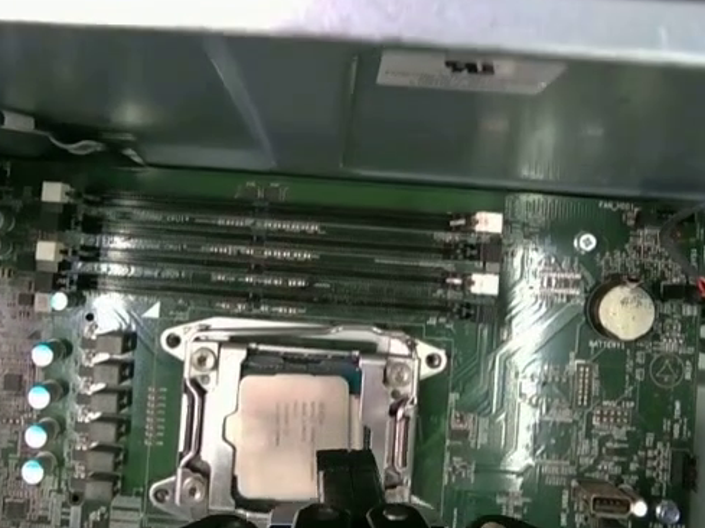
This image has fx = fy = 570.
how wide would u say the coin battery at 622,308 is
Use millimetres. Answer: 23
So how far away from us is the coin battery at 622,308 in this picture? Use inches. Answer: 7.9
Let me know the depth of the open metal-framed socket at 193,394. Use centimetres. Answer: 20.2
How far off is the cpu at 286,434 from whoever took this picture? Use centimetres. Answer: 19.8
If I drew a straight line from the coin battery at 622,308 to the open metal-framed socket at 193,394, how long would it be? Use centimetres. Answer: 15.4
